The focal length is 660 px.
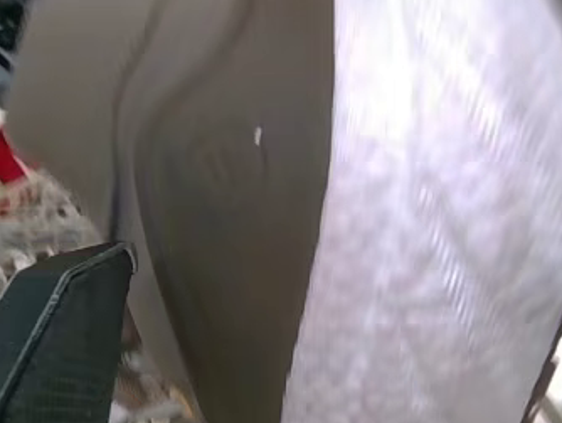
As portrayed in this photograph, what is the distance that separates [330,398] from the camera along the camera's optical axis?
75 millimetres

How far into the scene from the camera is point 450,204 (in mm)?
78

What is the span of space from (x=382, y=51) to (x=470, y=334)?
0.038 meters

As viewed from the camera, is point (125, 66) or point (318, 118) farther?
point (125, 66)

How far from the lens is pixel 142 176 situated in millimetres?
108

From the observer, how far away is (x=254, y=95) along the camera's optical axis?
93 mm

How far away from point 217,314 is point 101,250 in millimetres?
19

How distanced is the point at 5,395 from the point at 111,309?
0.097 ft

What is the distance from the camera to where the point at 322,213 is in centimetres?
8.1

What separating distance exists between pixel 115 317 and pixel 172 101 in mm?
34

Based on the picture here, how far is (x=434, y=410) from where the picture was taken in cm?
7.6

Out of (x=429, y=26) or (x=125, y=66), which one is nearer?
(x=429, y=26)

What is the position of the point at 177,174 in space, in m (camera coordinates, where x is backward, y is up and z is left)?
(-0.103, 0.006, 0.016)

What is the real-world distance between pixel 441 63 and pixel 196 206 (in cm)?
4.1

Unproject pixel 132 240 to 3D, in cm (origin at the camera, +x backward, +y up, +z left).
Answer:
(-11.1, -0.5, 2.5)

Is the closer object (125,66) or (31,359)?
(31,359)

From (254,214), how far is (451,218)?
0.028m

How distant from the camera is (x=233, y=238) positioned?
95 millimetres

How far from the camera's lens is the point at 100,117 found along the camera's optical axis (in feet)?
0.406

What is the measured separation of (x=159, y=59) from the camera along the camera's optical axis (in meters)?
0.108

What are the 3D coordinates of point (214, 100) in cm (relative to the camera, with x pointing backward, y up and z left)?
(-9.8, 1.6, 1.0)
